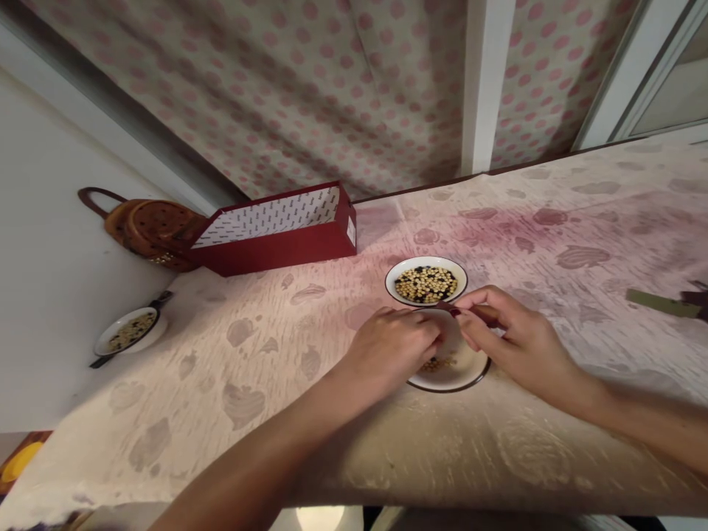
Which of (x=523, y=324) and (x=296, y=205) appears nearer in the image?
(x=523, y=324)

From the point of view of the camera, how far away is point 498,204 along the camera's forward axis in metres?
0.453

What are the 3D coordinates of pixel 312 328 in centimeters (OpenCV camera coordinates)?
(-6.3, 13.1, 36.6)

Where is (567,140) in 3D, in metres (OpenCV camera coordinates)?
(0.587, -0.454, 0.593)

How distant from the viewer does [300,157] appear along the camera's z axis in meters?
0.654

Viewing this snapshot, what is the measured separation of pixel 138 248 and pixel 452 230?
26.23 inches

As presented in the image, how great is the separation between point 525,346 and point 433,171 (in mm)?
707

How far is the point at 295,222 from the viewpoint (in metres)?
0.620

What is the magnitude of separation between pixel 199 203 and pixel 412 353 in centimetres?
75.9

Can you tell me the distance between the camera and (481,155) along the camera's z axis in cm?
53.5

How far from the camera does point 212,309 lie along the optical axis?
1.545 feet

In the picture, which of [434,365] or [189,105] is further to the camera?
[189,105]

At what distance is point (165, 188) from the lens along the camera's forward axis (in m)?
0.632

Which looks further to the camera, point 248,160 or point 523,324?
point 248,160

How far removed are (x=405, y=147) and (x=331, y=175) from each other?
0.778ft

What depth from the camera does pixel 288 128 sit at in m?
0.572

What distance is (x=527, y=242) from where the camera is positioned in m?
0.363

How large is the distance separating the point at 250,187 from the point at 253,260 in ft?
1.367

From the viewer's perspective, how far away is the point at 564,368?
16.5cm

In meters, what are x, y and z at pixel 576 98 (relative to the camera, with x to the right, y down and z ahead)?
(0.521, -0.519, 0.503)

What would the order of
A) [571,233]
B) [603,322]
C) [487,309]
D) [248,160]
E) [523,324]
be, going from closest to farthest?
[523,324], [487,309], [603,322], [571,233], [248,160]

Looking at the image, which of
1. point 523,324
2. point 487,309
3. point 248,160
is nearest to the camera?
point 523,324

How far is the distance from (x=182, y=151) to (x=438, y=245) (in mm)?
881
